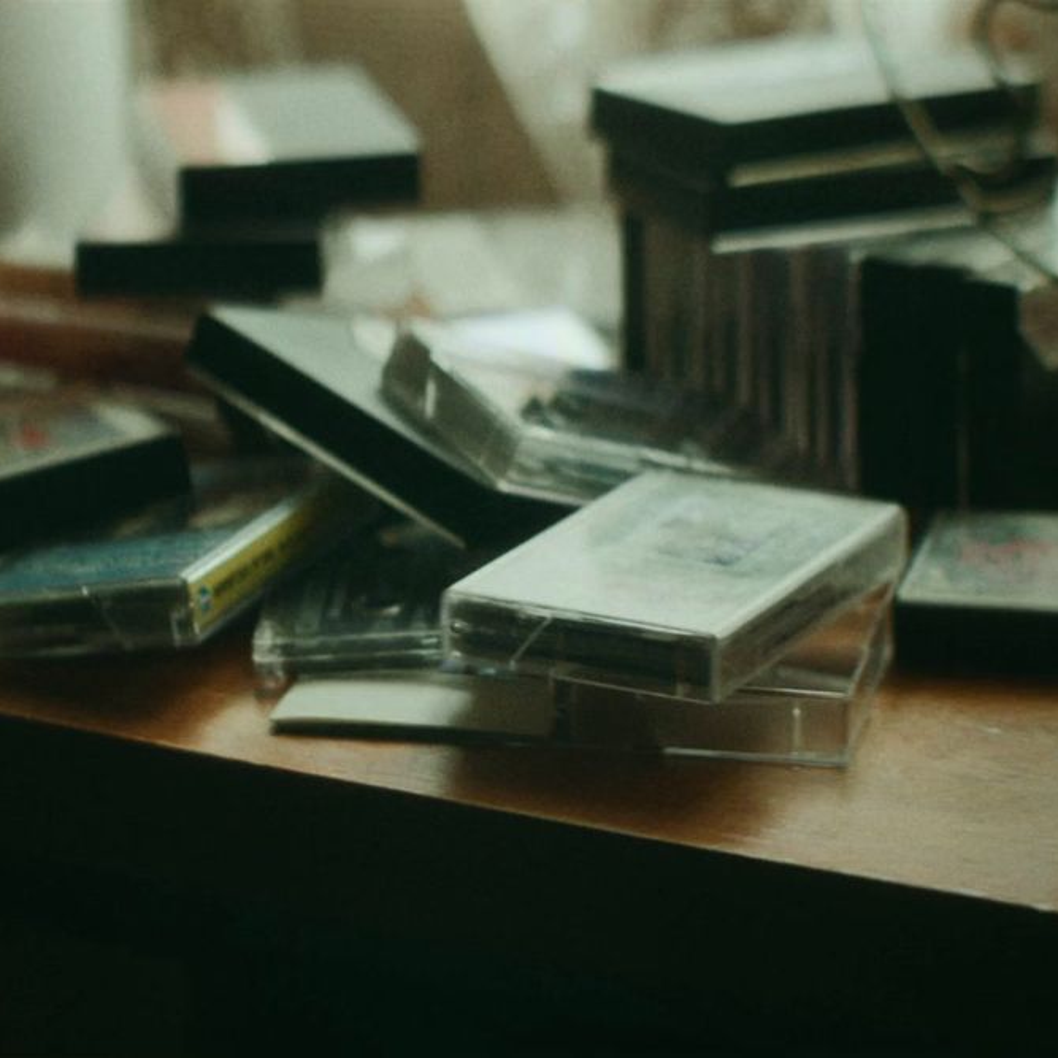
1. The stack of cassette cases at (925, 341) closer than 52 cm to the lens? (yes/no)
No
2. Along the viewing direction, how far away is the cassette inlay card at (678, 584)? Use a full sentence.
In this image, the depth of the cassette inlay card at (678, 584) is roughly 78.7 cm.
3. How do the spot at pixel (299, 739) and the spot at pixel (91, 305) compare, which is closer to the camera? Use a full sentence.
Comparing how far the spot at pixel (299, 739) and the spot at pixel (91, 305) are from the camera, the nearer is the spot at pixel (299, 739).
